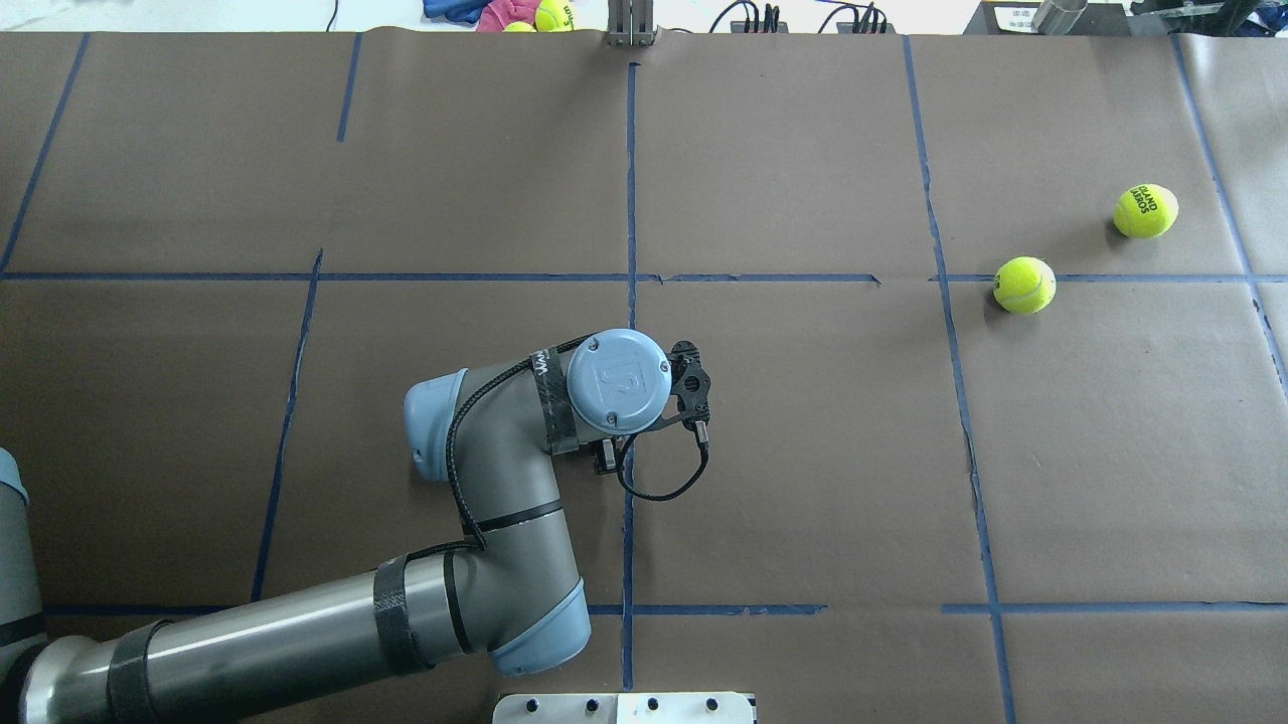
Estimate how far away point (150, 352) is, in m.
0.855
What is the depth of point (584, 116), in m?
0.986
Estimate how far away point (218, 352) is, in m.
0.855
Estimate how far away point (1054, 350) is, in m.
0.864
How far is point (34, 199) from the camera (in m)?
0.929
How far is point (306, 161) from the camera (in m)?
0.951
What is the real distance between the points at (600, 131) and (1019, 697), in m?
0.845
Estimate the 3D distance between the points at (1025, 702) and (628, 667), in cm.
41.4
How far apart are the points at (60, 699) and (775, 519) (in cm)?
62.0
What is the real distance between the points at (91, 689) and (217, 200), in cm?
67.9
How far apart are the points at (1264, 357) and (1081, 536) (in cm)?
34.4
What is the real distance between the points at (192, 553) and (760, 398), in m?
0.655
